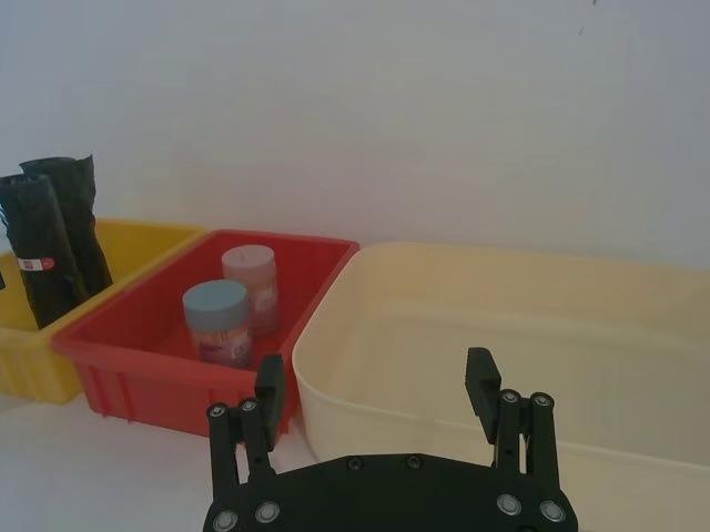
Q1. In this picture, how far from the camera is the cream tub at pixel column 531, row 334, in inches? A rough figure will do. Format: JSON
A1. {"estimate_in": 17}

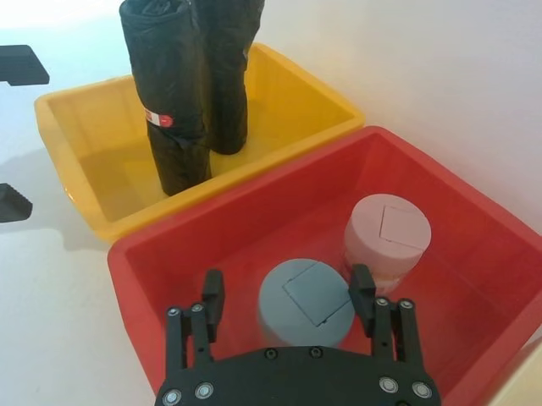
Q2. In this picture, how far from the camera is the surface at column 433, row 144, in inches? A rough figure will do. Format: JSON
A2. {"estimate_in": 12}

